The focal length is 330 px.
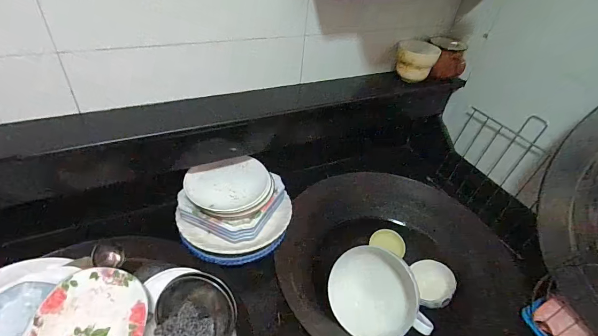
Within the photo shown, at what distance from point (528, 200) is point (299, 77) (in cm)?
61.4

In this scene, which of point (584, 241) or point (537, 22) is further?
point (537, 22)

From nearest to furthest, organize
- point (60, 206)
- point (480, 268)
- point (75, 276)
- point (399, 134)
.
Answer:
point (75, 276)
point (60, 206)
point (480, 268)
point (399, 134)

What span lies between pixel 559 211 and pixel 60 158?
1007mm

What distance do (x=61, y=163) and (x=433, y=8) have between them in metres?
0.89

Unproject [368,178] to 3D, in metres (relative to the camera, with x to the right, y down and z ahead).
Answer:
(0.205, 0.032, 0.974)

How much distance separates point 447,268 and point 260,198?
475mm

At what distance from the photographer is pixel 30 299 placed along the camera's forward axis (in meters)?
0.55

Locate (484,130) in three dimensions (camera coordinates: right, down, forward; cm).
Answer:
(48.1, -9.6, 85.3)

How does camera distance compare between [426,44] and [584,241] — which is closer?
[584,241]

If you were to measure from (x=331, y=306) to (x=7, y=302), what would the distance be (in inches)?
23.22

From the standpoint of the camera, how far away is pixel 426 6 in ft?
2.58

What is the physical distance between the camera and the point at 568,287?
27.16 inches

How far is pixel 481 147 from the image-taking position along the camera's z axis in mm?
874

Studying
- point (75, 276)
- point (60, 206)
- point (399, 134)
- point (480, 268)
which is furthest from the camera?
point (399, 134)

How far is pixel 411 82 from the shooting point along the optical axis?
2.733 ft

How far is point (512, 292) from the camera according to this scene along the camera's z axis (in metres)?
0.69

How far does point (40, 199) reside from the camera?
25.43 inches

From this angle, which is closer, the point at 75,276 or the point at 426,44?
the point at 75,276

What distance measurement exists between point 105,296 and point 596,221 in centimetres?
90.7

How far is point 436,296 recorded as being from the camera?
2.628 feet

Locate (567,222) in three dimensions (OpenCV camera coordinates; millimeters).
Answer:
(535, 108, 655)

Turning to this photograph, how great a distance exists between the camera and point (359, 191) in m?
0.97
